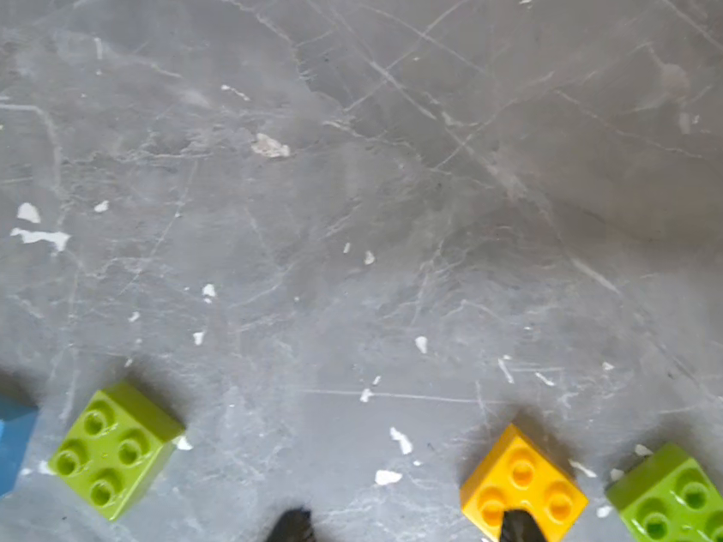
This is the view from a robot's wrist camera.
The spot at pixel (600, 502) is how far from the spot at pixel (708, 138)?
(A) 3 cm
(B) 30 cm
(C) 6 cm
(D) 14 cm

D

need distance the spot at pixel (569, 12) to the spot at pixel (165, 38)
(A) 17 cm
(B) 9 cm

A

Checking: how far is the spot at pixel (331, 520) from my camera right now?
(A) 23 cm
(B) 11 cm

A

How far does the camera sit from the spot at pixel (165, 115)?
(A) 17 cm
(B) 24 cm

B

